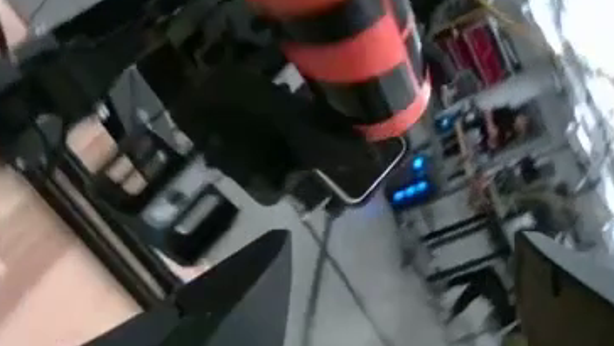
How far is point (258, 281) to point (382, 238)?
[1] 2.95 m
[2] 4.61 m
Answer: 2
How far is point (397, 282) to point (490, 102)?
[1] 2.04 m
[2] 1.38 m
Answer: 1
How far is point (183, 243) to point (520, 179)?
[1] 2.43 m
[2] 5.30 m
Answer: 2
Camera-to-point (520, 179) range?
[1] 5.11 m
[2] 8.35 m
Answer: 1
What distance separates point (272, 264) from the camera?
[1] 0.17 m
[2] 0.09 m
Answer: 2
Which lies at the greater depth: point (490, 102) or point (397, 282)?
[1] point (490, 102)
[2] point (397, 282)
Answer: 1
